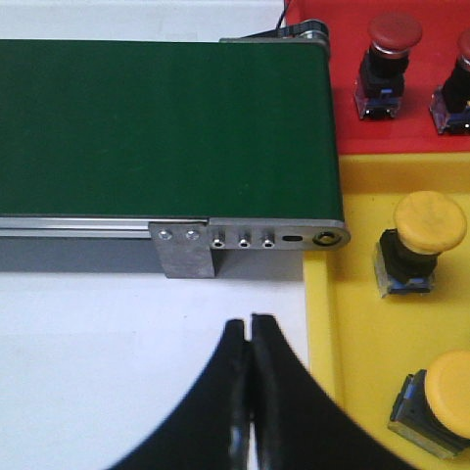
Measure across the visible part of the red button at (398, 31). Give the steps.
Real span ≈ 3.6 cm
Endpoints: (368, 31), (421, 31)
Apparent span = 421 − 368 = 53 px
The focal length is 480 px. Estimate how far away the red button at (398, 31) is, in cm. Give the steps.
Depth = focal length × real span ÷ apparent span = 480 × 3.6 ÷ 53 = 32.6 cm
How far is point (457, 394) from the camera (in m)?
0.213
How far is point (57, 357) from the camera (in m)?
0.302
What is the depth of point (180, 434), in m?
0.069
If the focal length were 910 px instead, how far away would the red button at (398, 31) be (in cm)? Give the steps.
Depth = focal length × real span ÷ apparent span = 910 × 3.6 ÷ 53 = 61.8 cm
